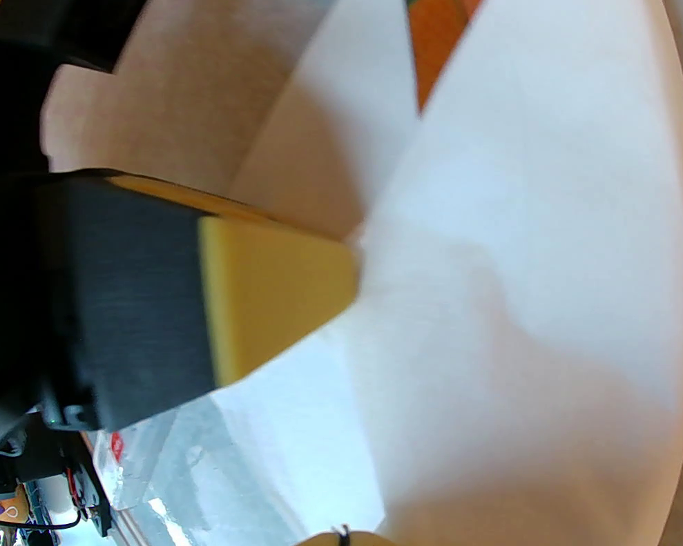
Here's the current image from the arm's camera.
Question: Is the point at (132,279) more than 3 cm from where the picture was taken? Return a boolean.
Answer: True

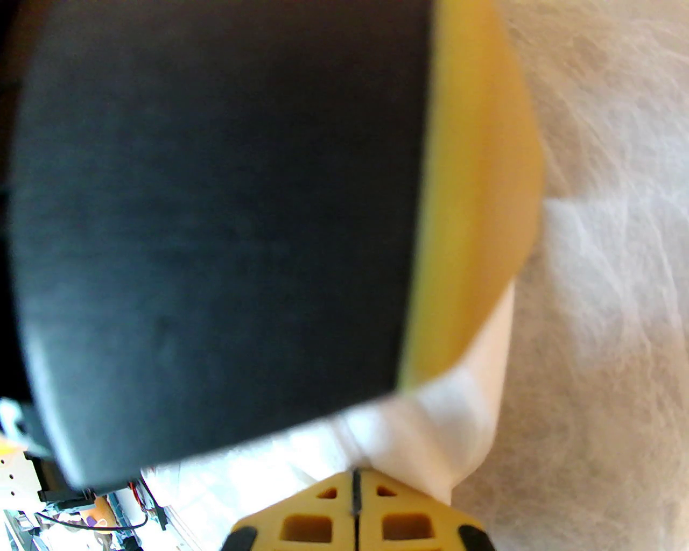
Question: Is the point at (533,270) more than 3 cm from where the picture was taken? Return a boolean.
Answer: True

